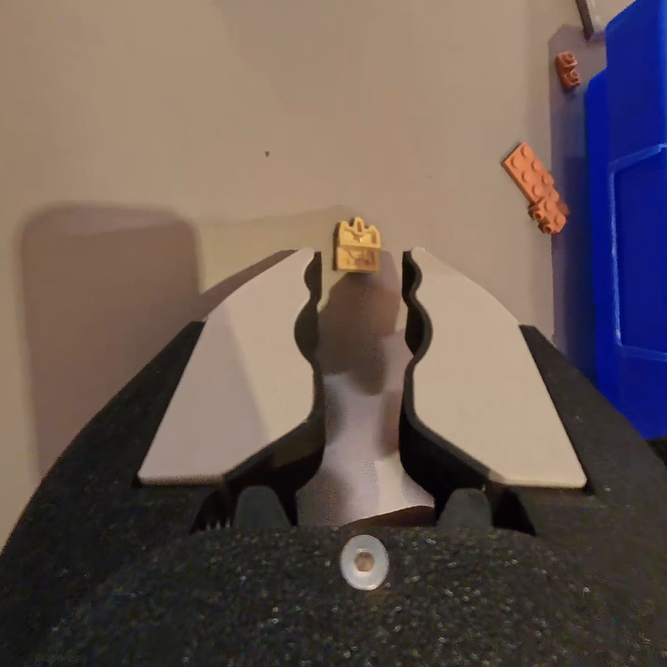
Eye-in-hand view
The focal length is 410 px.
Could you estimate how far the spot at (395, 352) is from the camera, in millimetres? Reply in plain English.
I'd say 160 millimeters.

Need the farther of the spot at (449, 477) and the spot at (630, 289) from the camera. Reply in plain English.
I think the spot at (630, 289).

How far does the spot at (397, 91) lie from the point of view of this shot, in millimetres? Reply in plain English.
Approximately 153 millimeters.

Estimate the distance between the camera and the spot at (252, 368). (Unit: millimetres) Reply in plain English.
Looks like 85 millimeters.

Is distance camera to the spot at (303, 497) smaller than 400 millimeters? Answer yes or no.
yes

